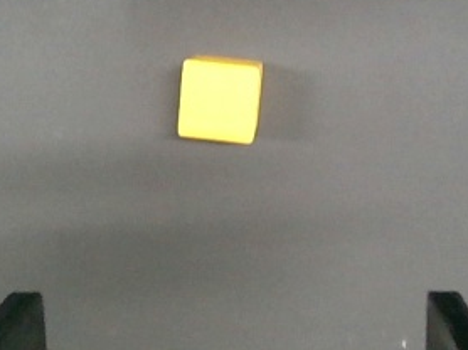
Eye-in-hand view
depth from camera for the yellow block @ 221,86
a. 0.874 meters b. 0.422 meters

b. 0.422 meters

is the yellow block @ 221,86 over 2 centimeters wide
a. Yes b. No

a. Yes

